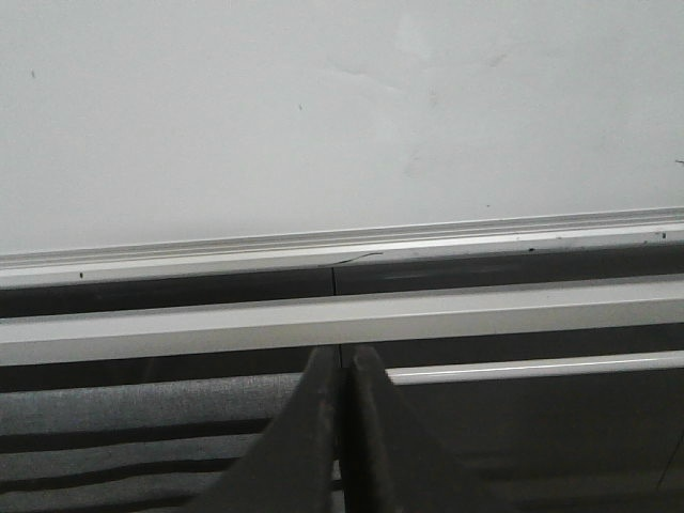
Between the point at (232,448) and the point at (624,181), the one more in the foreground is the point at (624,181).
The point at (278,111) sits 21.9 centimetres from the camera.
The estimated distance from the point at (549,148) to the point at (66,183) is 21.3 centimetres.
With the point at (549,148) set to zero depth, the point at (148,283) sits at 3.7 centimetres.
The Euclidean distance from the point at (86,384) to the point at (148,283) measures 9.8 centimetres.
